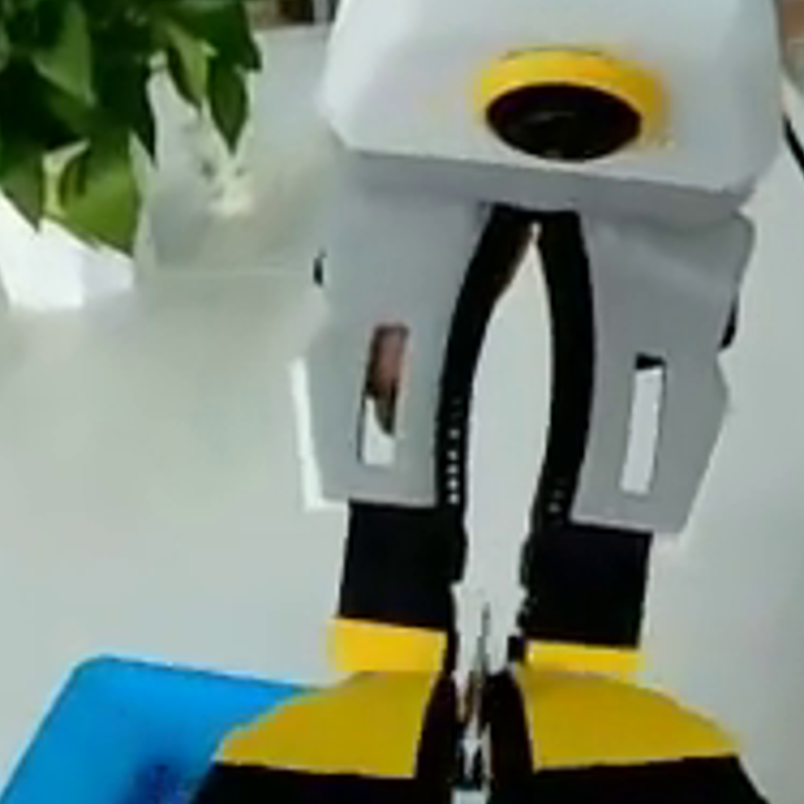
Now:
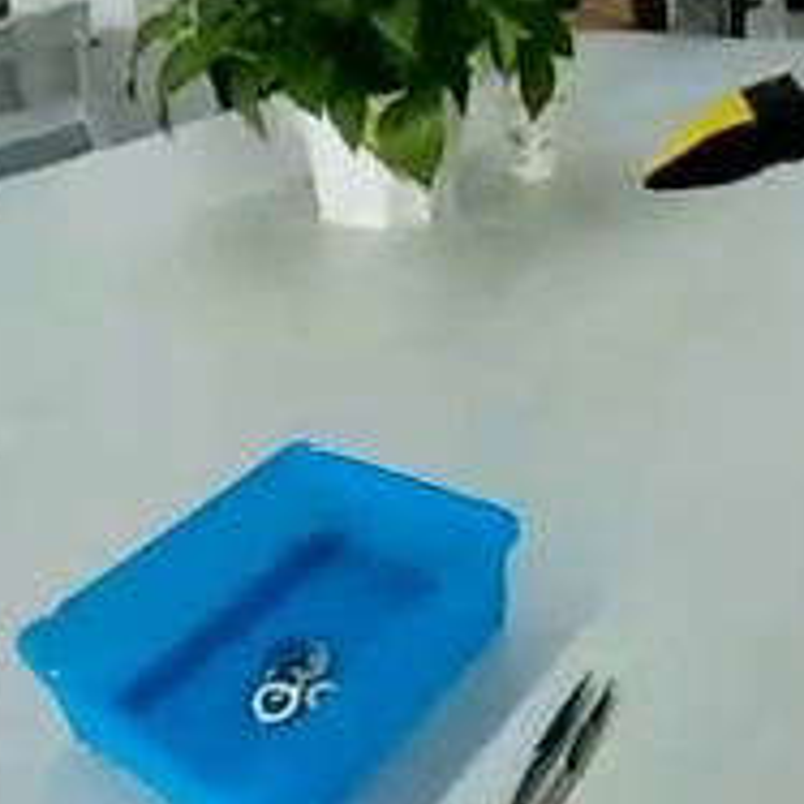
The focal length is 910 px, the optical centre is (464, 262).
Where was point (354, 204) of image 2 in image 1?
[45, 283]
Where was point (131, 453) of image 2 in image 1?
out of view
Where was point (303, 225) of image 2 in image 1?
out of view
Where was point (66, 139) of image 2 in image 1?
out of view
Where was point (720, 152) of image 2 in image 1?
moved
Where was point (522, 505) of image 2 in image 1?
hidden
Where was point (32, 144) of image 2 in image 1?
out of view
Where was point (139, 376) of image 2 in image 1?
out of view
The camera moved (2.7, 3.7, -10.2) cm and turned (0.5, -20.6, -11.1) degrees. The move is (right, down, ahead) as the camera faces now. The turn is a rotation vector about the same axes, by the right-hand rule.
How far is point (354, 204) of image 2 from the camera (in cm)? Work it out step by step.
Same point in image 1: (45, 283)
Lens distortion: too large to triangulate
Depth ≈ 81.9 cm
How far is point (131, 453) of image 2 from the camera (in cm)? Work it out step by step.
Same point in image 1: out of view, so can't triangulate
Depth ≈ 49.1 cm
